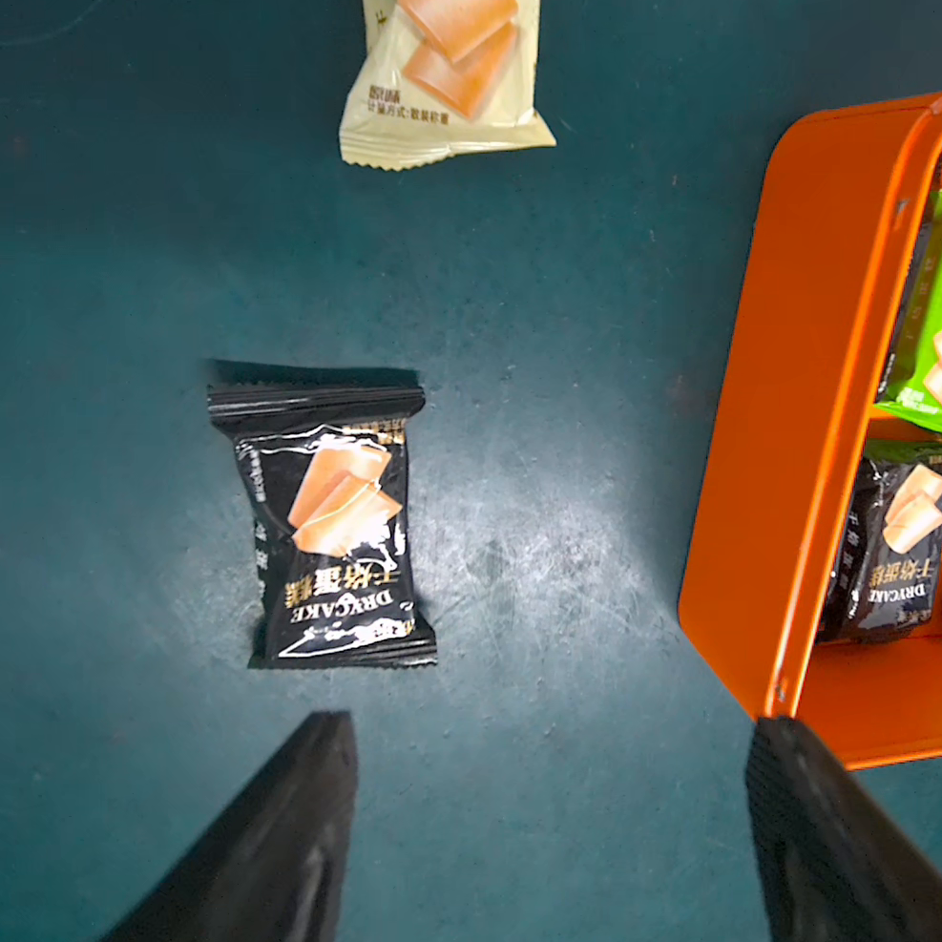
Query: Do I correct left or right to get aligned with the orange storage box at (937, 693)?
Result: Right
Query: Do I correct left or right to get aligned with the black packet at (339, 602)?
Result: Left
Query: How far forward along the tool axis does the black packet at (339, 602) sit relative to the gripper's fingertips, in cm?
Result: 7.1 cm
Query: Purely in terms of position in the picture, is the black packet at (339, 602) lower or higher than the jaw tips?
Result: Higher
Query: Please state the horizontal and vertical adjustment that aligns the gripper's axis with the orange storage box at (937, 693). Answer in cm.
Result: Right: 14.0 cm, then down: 11.0 cm
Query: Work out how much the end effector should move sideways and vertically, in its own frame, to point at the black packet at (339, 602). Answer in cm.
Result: Left: 6.0 cm, then down: 3.9 cm
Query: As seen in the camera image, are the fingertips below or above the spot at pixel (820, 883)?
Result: Above
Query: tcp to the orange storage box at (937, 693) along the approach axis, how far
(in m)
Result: 0.102 m
